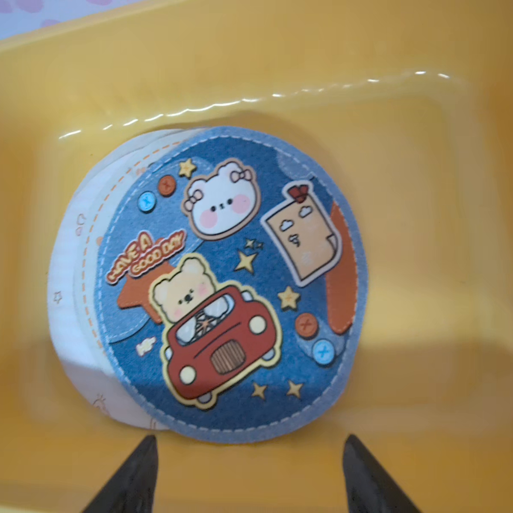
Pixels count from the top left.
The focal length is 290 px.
The lateral shift required before the jaws line up with the coaster near (225, 285) is 1.8 cm to the left.
